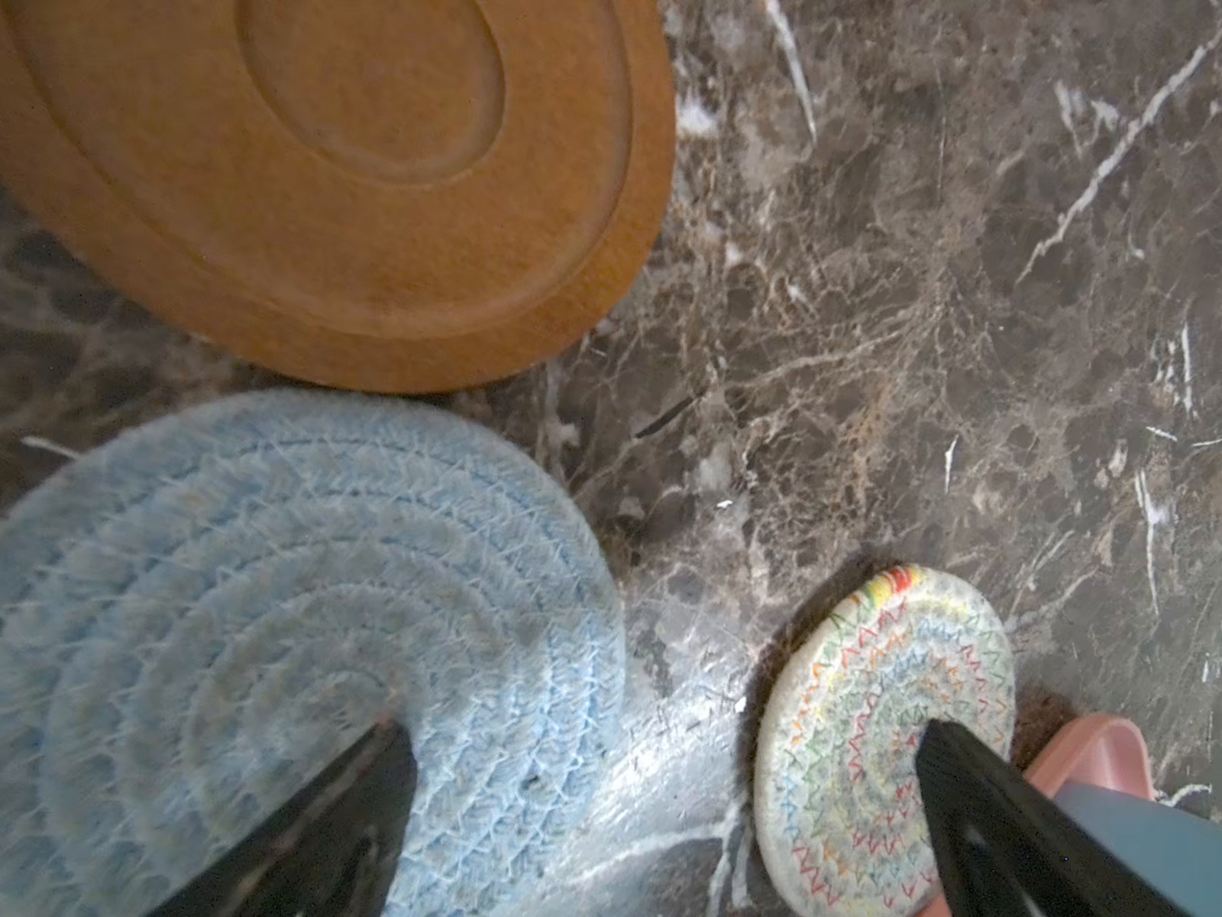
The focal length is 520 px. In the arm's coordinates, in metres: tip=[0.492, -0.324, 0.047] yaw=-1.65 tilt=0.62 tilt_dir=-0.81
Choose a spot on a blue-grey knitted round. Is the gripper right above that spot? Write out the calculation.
Blue-grey knitted round: at (301, 562)
Going straight down, the gripper lands at: (619, 698)
Gap right in the image ≈ -0.059 m
Gap up in the image ≈ 0.034 m
Image right, in the arm's axes = (cos(yaw), sin(yaw)) = (cos(-1.65), sin(-1.65)) = (-0.079, -0.997)
Image up, in the arm's axes = (-sin(yaw), cos(yaw)) = (0.997, -0.079)
Move = gap right × image right + gap up × image up = -0.059 × (-0.079, -0.997) + 0.034 × (0.997, -0.079) = (0.039, 0.056) m
Target = tip + move = (0.492, -0.324) + (0.039, 0.056) = (0.531, -0.268) m
Length of the move = √(0.039² + 0.056²) = 0.068 m
Lined up (within 0.02 m)? 0.068 ≥ 0.02, so no
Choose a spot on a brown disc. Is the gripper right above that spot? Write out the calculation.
Brown disc: at (372, 189)
Going straight down, the gripper lands at: (619, 698)
Gap right in the image ≈ -0.047 m
Gap up in the image ≈ 0.096 m
Image right, in the arm's axes = (cos(yaw), sin(yaw)) = (cos(-1.65), sin(-1.65)) = (-0.079, -0.997)
Image up, in the arm's axes = (-sin(yaw), cos(yaw)) = (0.997, -0.079)
Move = gap right × image right + gap up × image up = -0.047 × (-0.079, -0.997) + 0.096 × (0.997, -0.079) = (0.099, 0.039) m
Target = tip + move = (0.492, -0.324) + (0.099, 0.039) = (0.591, -0.285) m
Length of the move = √(0.099² + 0.039²) = 0.106 m
Lined up (within 0.02 m)? 0.106 ≥ 0.02, so no
